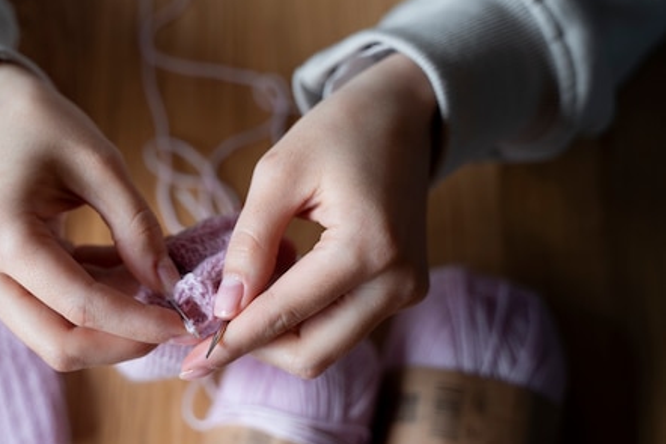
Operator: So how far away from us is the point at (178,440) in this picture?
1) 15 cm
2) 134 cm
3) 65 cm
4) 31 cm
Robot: 3) 65 cm
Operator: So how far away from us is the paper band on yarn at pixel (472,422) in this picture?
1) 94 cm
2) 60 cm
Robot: 2) 60 cm
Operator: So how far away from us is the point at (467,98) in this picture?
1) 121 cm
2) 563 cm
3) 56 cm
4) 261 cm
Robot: 3) 56 cm
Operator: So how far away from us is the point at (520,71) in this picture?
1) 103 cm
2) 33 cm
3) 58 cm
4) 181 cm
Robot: 3) 58 cm
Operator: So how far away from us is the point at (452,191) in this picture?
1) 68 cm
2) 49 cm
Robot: 1) 68 cm
